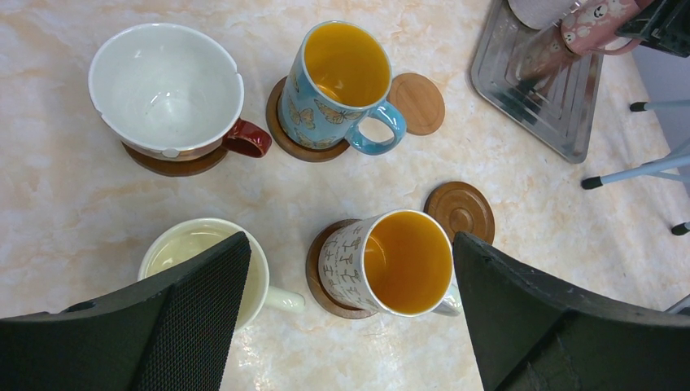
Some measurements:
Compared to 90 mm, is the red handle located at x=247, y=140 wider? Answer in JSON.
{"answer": false}

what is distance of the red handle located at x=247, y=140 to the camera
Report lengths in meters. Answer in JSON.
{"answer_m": 0.304}

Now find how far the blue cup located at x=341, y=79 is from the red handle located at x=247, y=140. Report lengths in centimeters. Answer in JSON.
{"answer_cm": 12.2}

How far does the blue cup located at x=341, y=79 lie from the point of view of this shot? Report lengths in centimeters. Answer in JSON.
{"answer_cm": 36.2}

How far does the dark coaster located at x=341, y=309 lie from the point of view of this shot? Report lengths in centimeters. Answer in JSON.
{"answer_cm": 37.6}

